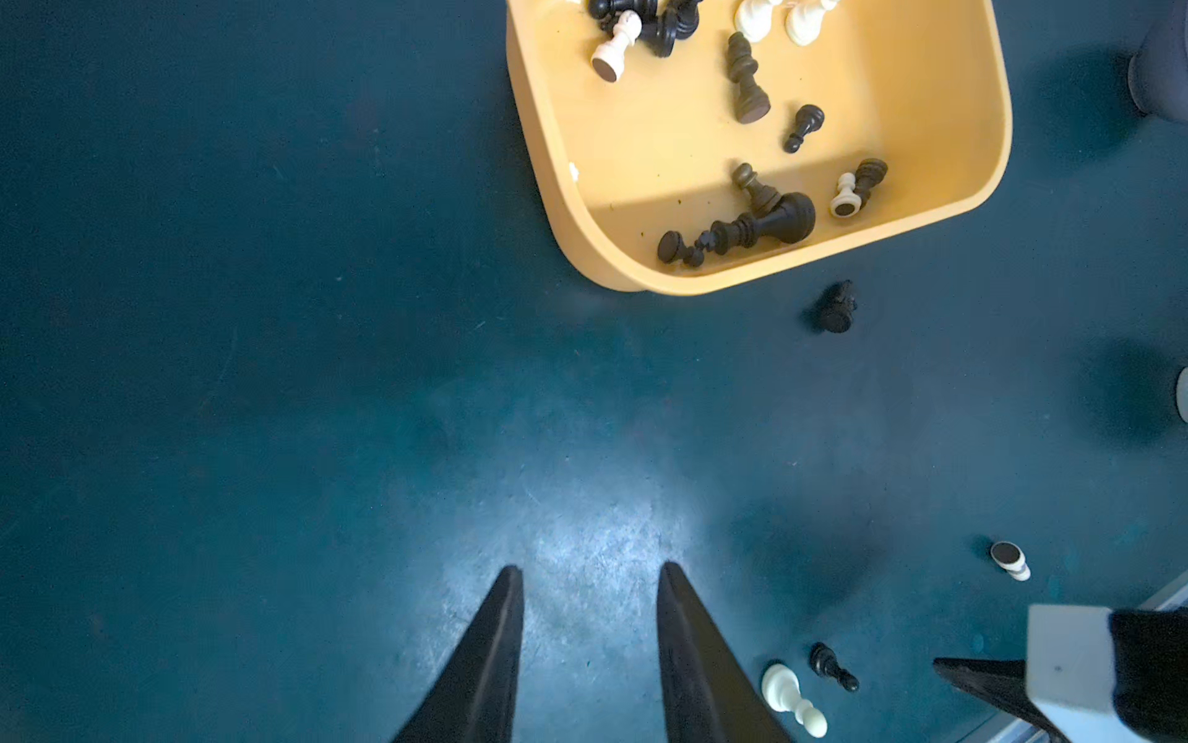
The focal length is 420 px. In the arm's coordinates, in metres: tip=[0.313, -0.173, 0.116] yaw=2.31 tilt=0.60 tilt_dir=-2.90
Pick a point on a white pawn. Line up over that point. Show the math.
White pawn: at (608, 55)
Where the gripper would land: (520, 489)
Offset right in the picture ≈ 0.038 m
Offset up in the picture ≈ 0.194 m
Picture right, in the arm's axes = (cos(yaw), sin(yaw)) = (cos(2.31), sin(2.31)) = (-0.674, 0.739)
Picture up, in the arm's axes = (-sin(yaw), cos(yaw)) = (-0.739, -0.674)
Move = offset right × picture right + offset up × picture up = 0.038 × (-0.674, 0.739) + 0.194 × (-0.739, -0.674) = (-0.169, -0.103) m
Target = tip + move = (0.313, -0.173) + (-0.169, -0.103) = (0.144, -0.276) m
Length of the move = √((-0.169)² + (-0.103)²) = 0.198 m
Lined up before the move (within 0.02 m)? 0.198 ≥ 0.02, so no
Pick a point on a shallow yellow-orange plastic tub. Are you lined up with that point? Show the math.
Shallow yellow-orange plastic tub: at (901, 70)
Where the gripper would land: (520, 489)
Offset right in the picture ≈ 0.212 m
Offset up in the picture ≈ 0.214 m
Picture right, in the arm's axes = (cos(yaw), sin(yaw)) = (cos(2.31), sin(2.31)) = (-0.674, 0.739)
Picture up, in the arm's axes = (-sin(yaw), cos(yaw)) = (-0.739, -0.674)
Move = offset right × picture right + offset up × picture up = 0.212 × (-0.674, 0.739) + 0.214 × (-0.739, -0.674) = (-0.301, 0.012) m
Target = tip + move = (0.313, -0.173) + (-0.301, 0.012) = (0.012, -0.161) m
Length of the move = √((-0.301)² + 0.012²) = 0.301 m
Lined up (within 0.02 m)? 0.301 ≥ 0.02, so no
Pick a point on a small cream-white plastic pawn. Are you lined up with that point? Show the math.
Small cream-white plastic pawn: at (802, 32)
Where the gripper would land: (520, 489)
Offset right in the picture ≈ 0.160 m
Offset up in the picture ≈ 0.237 m
Picture right, in the arm's axes = (cos(yaw), sin(yaw)) = (cos(2.31), sin(2.31)) = (-0.674, 0.739)
Picture up, in the arm's axes = (-sin(yaw), cos(yaw)) = (-0.739, -0.674)
Move = offset right × picture right + offset up × picture up = 0.160 × (-0.674, 0.739) + 0.237 × (-0.739, -0.674) = (-0.283, -0.041) m
Target = tip + move = (0.313, -0.173) + (-0.283, -0.041) = (0.030, -0.214) m
Length of the move = √((-0.283)² + (-0.041)²) = 0.286 m
Lined up (within 0.02 m)? 0.286 ≥ 0.02, so no
